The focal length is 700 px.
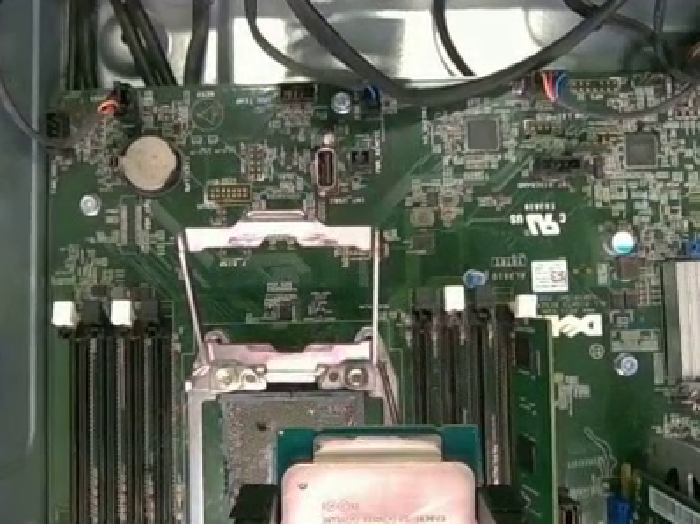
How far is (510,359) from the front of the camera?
24.6 cm

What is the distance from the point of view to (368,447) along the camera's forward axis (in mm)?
159

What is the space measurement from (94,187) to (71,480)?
10.7 centimetres

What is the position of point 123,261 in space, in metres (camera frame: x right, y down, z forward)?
(-0.083, 0.000, 0.256)

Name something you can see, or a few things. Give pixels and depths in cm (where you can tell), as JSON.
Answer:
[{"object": "green motherboard", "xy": [570, 189], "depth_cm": 25.7}, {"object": "cpu cover", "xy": [280, 236]}]

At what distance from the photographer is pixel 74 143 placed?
0.812ft

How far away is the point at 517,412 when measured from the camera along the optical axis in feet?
0.790

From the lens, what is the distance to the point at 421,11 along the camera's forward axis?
273mm

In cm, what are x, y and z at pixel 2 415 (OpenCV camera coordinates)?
(-11.4, 5.1, 22.7)

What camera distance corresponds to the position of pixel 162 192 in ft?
0.836

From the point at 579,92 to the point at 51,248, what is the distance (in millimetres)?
204

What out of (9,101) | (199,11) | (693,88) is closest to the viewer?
(9,101)

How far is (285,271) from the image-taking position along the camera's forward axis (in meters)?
0.256

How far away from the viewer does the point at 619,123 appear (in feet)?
0.846

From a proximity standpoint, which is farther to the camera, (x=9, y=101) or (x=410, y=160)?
(x=410, y=160)

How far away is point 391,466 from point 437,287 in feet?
0.348

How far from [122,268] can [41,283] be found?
0.030m

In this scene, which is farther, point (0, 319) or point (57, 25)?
point (57, 25)
